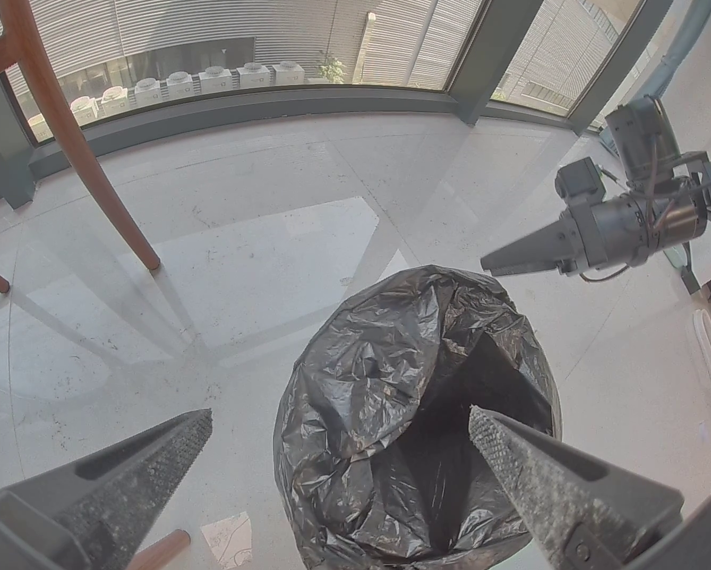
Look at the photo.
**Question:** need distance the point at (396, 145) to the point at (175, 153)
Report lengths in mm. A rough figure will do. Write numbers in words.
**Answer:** Five hundred ninety-one millimetres

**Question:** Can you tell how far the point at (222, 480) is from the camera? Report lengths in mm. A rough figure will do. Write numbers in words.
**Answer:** Two hundred ninety millimetres

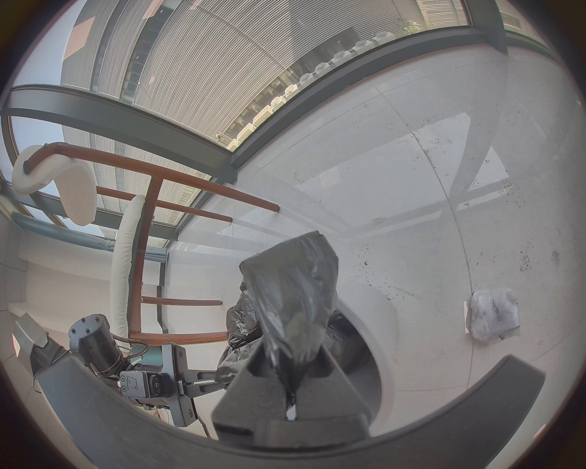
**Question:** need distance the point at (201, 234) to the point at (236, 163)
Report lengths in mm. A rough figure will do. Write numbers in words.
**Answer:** Five hundred eighty-nine millimetres

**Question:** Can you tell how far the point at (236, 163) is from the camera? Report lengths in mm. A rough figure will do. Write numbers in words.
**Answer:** Seven hundred seventy-two millimetres

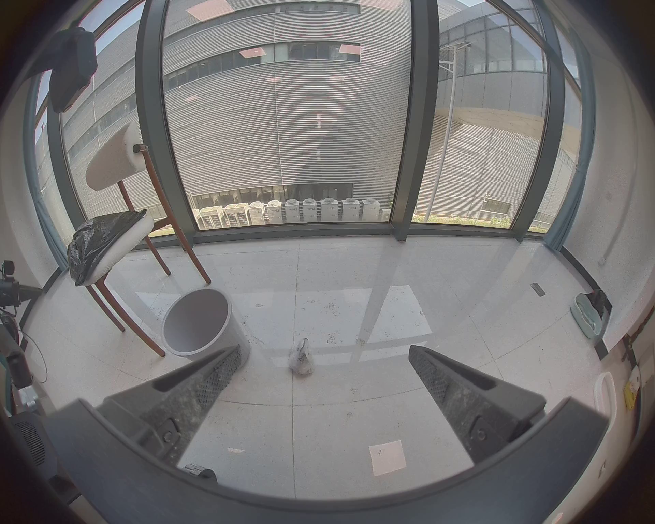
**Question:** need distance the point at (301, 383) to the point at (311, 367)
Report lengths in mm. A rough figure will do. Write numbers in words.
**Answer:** Sixty-three millimetres

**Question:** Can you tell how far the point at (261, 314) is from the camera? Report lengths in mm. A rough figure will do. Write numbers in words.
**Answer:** Six hundred ninety-eight millimetres

